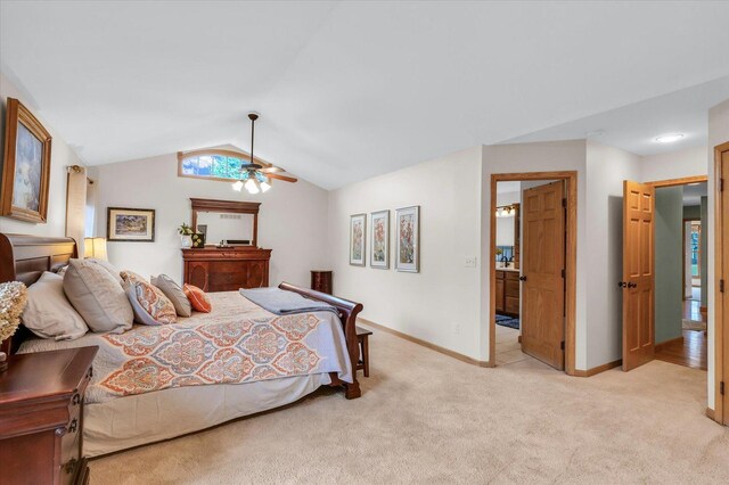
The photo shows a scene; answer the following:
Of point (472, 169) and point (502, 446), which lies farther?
point (472, 169)

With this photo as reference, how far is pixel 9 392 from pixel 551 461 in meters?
2.56

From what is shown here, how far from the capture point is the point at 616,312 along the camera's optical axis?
3.83m

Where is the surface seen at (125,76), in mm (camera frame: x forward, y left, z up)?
(2660, 1750, 1216)

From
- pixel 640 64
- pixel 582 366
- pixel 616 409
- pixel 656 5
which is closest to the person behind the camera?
pixel 656 5

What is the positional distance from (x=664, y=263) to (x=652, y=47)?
3417 millimetres

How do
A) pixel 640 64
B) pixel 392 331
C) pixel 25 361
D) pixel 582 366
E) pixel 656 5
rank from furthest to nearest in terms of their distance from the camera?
pixel 392 331
pixel 582 366
pixel 640 64
pixel 656 5
pixel 25 361

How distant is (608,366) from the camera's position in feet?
12.3

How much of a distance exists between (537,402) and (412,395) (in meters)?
0.99

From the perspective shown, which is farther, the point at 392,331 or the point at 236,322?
the point at 392,331

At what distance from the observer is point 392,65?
2.95 m

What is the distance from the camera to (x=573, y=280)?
3.62m

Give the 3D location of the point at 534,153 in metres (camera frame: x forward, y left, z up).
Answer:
(3.74, -1.76, 0.92)

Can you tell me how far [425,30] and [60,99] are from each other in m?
2.78

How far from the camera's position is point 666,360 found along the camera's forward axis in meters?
4.05

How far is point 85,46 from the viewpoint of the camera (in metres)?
2.13

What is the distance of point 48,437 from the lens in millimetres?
1227

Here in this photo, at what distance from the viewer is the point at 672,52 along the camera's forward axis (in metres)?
2.21

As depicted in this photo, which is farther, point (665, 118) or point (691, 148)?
point (691, 148)

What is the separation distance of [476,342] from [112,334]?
3.21 meters

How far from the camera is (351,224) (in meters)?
6.43

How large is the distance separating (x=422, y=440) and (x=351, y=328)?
0.99m

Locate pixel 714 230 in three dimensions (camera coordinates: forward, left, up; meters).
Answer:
(2.66, -2.57, 0.09)
